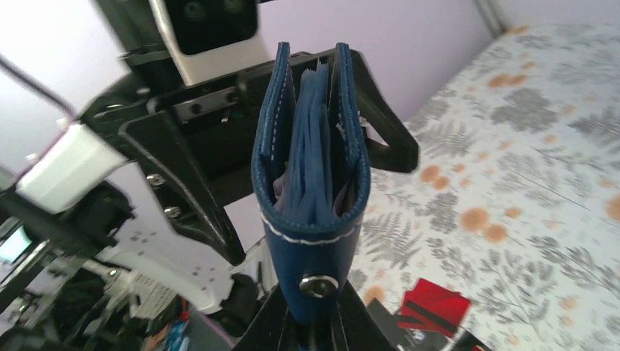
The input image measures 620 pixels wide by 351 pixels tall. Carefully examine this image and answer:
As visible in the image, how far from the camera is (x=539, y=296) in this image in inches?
13.87

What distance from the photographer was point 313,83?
0.255 feet

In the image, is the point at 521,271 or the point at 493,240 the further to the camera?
the point at 493,240

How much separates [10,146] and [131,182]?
0.251 m

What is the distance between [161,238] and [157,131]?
1.259 ft

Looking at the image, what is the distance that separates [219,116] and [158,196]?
0.055 meters

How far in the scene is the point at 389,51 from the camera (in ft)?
2.394

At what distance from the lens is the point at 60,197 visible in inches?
14.31

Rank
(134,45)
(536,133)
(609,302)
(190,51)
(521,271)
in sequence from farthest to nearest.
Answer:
(536,133), (521,271), (609,302), (134,45), (190,51)

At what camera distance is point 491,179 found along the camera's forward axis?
49.4 centimetres

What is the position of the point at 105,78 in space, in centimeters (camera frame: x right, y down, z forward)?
(-41.2, -19.6, 64.1)

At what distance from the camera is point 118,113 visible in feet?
0.815

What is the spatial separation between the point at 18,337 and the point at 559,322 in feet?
8.757

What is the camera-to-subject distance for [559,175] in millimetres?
424

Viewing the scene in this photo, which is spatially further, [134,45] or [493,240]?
[493,240]

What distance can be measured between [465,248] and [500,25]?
0.571m

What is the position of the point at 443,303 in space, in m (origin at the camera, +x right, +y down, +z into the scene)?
(0.177, 0.170, 0.423)

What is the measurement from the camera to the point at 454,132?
0.622 metres

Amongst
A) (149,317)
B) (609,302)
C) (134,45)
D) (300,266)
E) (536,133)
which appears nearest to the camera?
(300,266)

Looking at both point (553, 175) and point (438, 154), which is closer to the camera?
point (553, 175)

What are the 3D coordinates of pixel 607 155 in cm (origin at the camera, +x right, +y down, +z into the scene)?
(37.4, -2.5, 39.8)

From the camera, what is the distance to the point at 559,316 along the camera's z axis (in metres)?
0.329

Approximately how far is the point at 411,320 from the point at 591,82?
0.447 metres
